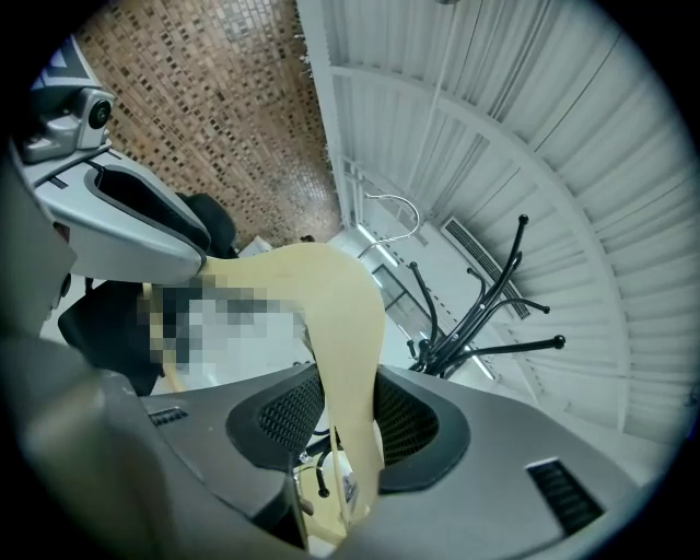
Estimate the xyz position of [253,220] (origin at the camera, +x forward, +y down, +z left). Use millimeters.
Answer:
(2747, -1109, 1661)

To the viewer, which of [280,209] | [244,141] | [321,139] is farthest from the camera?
[280,209]

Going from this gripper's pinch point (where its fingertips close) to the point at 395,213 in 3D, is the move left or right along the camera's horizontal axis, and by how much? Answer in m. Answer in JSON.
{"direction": "right", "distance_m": 1.019}

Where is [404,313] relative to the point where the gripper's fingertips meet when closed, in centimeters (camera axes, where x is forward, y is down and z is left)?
(495.7, 98.2, -191.6)

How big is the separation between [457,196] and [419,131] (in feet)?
3.116

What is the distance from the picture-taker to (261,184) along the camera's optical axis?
7.501 feet

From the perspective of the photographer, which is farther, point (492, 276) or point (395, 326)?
point (395, 326)

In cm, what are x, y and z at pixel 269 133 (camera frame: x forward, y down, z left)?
(169.4, -196.9, 99.4)

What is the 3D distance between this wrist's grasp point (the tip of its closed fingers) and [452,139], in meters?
2.309

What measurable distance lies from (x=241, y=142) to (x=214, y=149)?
0.342 metres

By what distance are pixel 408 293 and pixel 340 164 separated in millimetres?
4166

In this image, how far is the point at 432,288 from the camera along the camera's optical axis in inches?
166.42

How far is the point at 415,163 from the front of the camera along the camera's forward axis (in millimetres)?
1677

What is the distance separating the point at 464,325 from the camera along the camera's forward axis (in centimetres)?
37.2

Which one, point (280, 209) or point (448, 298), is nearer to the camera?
point (280, 209)

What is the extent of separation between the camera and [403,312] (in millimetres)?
5077

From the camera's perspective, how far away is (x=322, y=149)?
2470 mm

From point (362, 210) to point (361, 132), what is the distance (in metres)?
1.912

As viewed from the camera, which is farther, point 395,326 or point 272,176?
point 395,326

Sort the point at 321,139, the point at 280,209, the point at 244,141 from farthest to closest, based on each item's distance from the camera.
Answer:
the point at 280,209, the point at 321,139, the point at 244,141

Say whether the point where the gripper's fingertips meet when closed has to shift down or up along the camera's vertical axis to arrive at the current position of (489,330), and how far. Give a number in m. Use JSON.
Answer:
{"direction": "down", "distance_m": 1.060}

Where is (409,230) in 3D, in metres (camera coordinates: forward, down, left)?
(2.942, -0.951, -1.233)

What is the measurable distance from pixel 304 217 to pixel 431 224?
2767 millimetres

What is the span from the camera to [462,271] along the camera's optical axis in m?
2.134

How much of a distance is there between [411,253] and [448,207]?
199.2 cm

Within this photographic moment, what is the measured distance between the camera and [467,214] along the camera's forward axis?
184.6cm

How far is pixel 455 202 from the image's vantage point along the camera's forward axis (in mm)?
1889
